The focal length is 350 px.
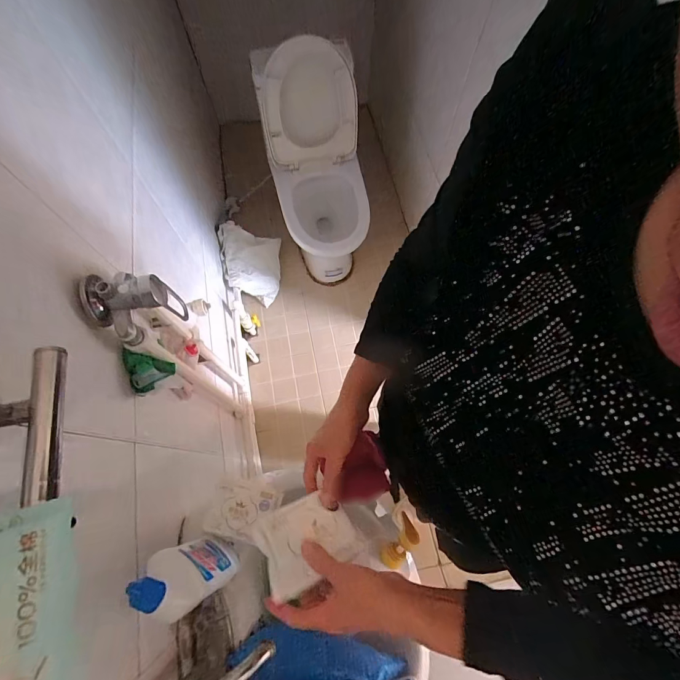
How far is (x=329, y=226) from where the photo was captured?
1737 millimetres

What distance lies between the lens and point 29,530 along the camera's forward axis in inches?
7.24

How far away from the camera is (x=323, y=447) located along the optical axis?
18.70 inches

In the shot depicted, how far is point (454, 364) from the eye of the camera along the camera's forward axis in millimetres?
272

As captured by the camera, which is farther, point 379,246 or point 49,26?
point 379,246

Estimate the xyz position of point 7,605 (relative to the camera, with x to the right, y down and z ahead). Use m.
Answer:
(-0.163, 0.130, 0.170)

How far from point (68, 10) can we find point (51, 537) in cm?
75.9

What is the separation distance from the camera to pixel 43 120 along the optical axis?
2.198ft

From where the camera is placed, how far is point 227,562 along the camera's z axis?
566 mm

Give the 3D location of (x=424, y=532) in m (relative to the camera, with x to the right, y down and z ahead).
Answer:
(0.131, 0.297, 0.538)

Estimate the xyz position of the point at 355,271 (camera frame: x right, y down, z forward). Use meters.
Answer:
(0.080, -0.349, 1.769)

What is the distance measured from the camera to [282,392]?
150.4 cm

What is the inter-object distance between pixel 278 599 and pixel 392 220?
64.49 inches

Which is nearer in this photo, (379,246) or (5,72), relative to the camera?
(5,72)

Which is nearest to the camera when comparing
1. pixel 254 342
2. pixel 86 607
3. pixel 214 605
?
pixel 86 607

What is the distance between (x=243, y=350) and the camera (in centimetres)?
131.6

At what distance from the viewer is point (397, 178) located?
1541mm

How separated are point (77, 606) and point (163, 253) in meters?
0.86

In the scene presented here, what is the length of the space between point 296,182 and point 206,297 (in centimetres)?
61.5

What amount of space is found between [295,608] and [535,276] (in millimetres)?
418

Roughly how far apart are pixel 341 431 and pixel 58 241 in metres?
0.47

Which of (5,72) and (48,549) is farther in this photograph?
(5,72)

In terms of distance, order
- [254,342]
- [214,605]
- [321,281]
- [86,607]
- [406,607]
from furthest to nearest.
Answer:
1. [321,281]
2. [254,342]
3. [214,605]
4. [86,607]
5. [406,607]
